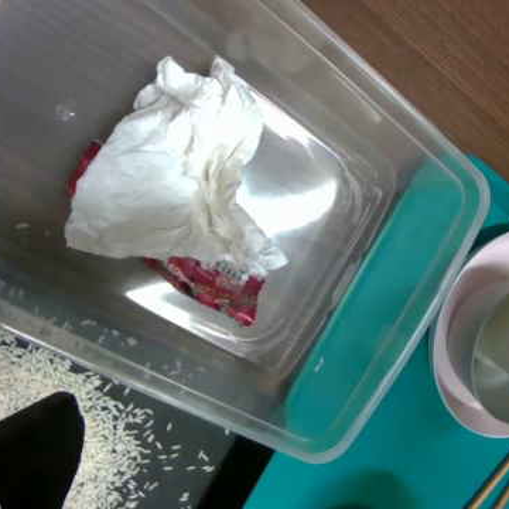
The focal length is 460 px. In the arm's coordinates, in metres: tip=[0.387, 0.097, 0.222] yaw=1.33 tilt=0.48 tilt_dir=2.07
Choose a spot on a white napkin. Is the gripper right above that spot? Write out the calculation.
White napkin: at (156, 209)
Spot straight below the gripper: (187, 270)
Offset right in the picture ≈ -0.017 m
Offset up in the picture ≈ 0.035 m
Picture right, in the arm's axes = (cos(yaw), sin(yaw)) = (cos(1.33), sin(1.33)) = (0.238, 0.971)
Picture up, in the arm's axes = (-sin(yaw), cos(yaw)) = (-0.971, 0.238)
Move = offset right × picture right + offset up × picture up = -0.017 × (0.238, 0.971) + 0.035 × (-0.971, 0.238) = (-0.038, -0.008) m
New position = tip + move = (0.387, 0.097) + (-0.038, -0.008) = (0.349, 0.089) m
Length of the move = √((-0.038)² + (-0.008)²) = 0.039 m
Lined up (within 0.02 m)? 0.039 ≥ 0.02, so no
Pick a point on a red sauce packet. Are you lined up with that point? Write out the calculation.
Red sauce packet: at (222, 289)
Spot straight below the gripper: (187, 270)
Offset right in the picture ≈ 0.020 m
Offset up in the picture ≈ -0.013 m
Picture right, in the arm's axes = (cos(yaw), sin(yaw)) = (cos(1.33), sin(1.33)) = (0.238, 0.971)
Picture up, in the arm's axes = (-sin(yaw), cos(yaw)) = (-0.971, 0.238)
Move = offset right × picture right + offset up × picture up = 0.020 × (0.238, 0.971) + (-0.013) × (-0.971, 0.238) = (0.017, 0.016) m
New position = tip + move = (0.387, 0.097) + (0.017, 0.016) = (0.404, 0.113) m
Length of the move = √(0.017² + 0.016²) = 0.023 m
Lined up (within 0.02 m)? 0.023 ≥ 0.02, so no
